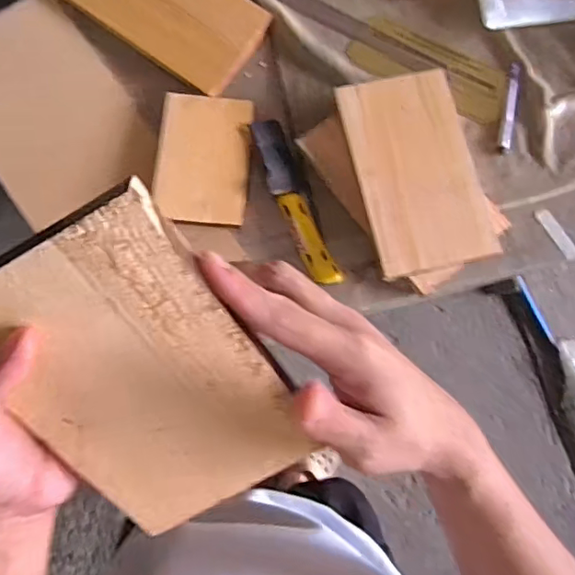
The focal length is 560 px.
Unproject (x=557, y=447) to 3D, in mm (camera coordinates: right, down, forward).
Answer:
(661, 385, 1416)

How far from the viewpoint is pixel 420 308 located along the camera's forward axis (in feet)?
4.814

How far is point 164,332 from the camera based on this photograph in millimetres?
263

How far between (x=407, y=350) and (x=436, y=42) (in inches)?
34.53

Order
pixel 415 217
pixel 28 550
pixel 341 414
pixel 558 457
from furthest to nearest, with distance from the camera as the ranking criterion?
pixel 558 457, pixel 415 217, pixel 28 550, pixel 341 414

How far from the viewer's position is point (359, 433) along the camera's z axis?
0.273m

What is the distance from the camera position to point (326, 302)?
11.90 inches

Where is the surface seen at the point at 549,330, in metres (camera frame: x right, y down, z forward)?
(0.662, 0.105, 1.427)

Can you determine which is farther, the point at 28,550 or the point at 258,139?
the point at 258,139

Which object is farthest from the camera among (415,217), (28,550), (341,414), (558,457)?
(558,457)

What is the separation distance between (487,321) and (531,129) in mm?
799

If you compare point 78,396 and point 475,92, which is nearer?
point 78,396

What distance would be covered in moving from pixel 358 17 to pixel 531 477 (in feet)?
3.876

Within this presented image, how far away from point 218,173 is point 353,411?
18.90 inches

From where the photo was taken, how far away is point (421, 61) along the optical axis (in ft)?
2.448

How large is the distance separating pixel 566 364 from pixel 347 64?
1044 mm

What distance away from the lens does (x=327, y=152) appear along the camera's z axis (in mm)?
692

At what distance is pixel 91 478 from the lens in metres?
0.305

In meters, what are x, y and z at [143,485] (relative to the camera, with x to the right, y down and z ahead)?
(-0.077, 0.104, 0.318)

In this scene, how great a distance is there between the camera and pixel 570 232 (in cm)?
71.9

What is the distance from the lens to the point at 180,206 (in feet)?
2.240

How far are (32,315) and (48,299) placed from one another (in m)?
0.011

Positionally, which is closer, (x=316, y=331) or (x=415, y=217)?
(x=316, y=331)
